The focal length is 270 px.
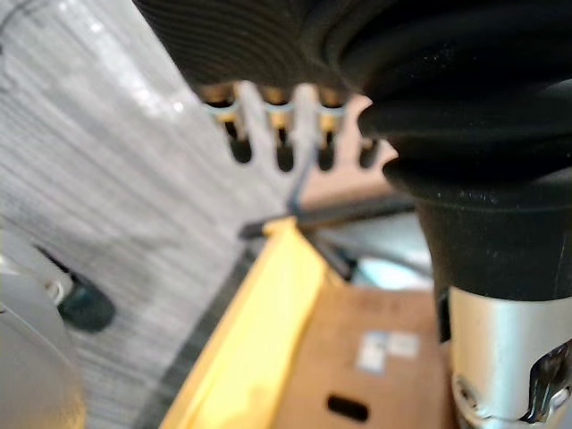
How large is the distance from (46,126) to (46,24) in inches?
7.72

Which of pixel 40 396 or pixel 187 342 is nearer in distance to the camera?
pixel 40 396

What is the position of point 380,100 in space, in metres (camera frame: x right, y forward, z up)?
(0.021, 0.066, 0.030)

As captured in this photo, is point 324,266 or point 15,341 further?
point 324,266

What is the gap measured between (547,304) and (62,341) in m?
0.26

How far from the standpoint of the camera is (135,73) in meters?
0.59

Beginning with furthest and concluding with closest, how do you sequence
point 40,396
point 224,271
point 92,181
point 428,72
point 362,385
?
point 224,271
point 92,181
point 362,385
point 40,396
point 428,72

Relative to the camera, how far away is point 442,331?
7.4 centimetres

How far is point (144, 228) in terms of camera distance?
562mm

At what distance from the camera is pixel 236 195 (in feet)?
2.42

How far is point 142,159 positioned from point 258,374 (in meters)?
0.49

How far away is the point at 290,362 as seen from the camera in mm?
512

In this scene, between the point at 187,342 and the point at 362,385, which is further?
the point at 187,342

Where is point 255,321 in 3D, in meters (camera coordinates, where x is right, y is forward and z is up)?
(-0.071, 0.481, -0.177)

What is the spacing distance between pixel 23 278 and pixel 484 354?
316 millimetres

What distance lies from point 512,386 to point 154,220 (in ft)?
2.05

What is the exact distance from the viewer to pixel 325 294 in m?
0.58

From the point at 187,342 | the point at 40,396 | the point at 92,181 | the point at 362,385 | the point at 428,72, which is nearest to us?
the point at 428,72

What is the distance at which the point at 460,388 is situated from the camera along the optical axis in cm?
7.8

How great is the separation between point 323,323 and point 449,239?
506mm

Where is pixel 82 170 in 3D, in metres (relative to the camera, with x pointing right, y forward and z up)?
(-0.393, 0.501, 0.095)

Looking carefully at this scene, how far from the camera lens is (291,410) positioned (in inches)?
17.86

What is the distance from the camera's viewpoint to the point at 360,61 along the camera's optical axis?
0.06 m
